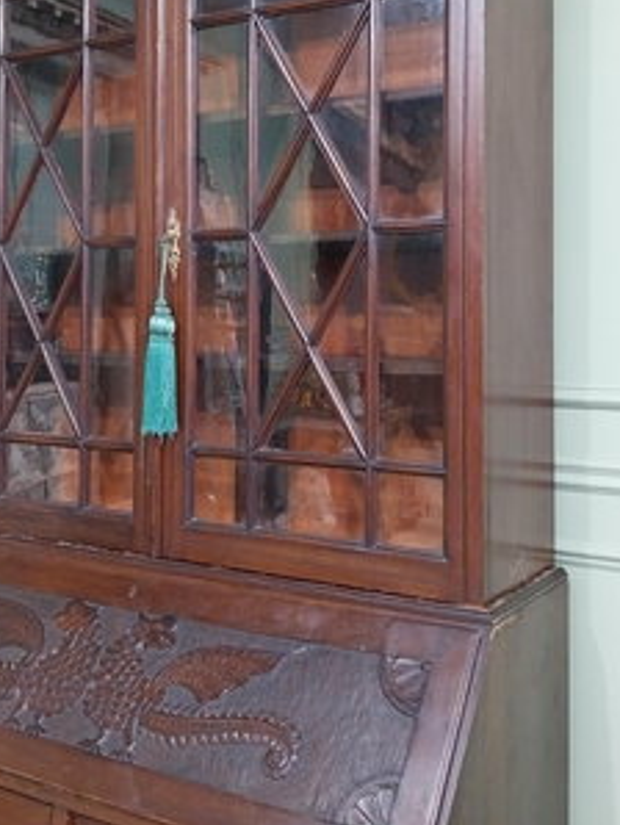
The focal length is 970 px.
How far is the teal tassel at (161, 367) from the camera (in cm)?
128.0
